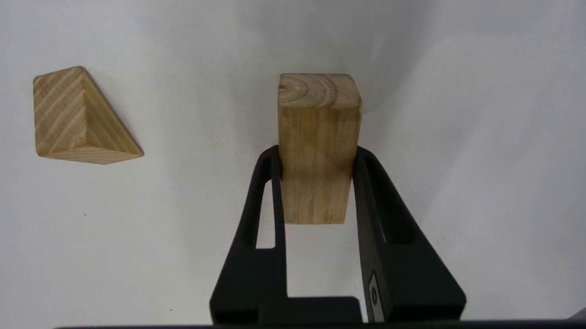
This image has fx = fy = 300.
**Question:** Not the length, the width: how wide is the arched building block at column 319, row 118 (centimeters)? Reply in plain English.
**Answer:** Best guess: 2.8 cm.

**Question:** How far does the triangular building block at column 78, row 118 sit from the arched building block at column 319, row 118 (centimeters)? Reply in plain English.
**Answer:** That's roughly 10.0 cm.

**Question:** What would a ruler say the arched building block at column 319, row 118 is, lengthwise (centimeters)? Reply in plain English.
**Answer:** Looks like 6.4 cm.

